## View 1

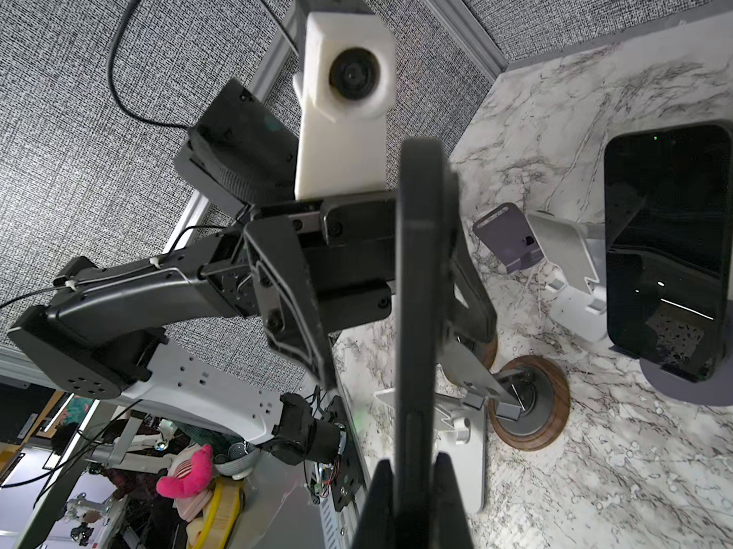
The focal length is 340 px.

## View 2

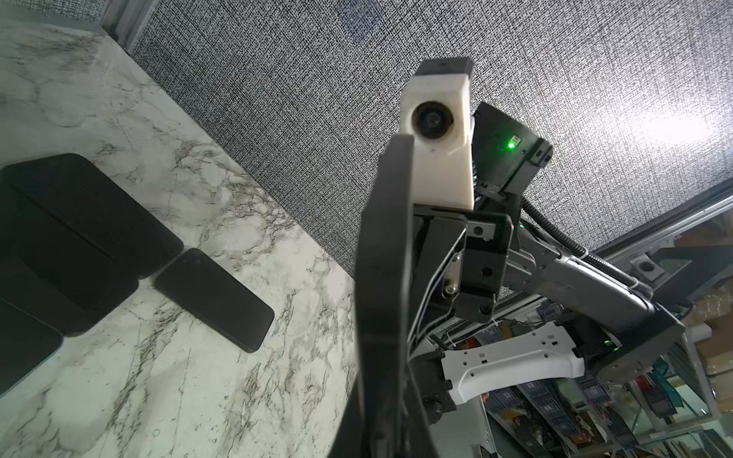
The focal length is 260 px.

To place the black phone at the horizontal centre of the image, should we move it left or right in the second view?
Right.
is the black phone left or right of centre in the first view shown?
Right.
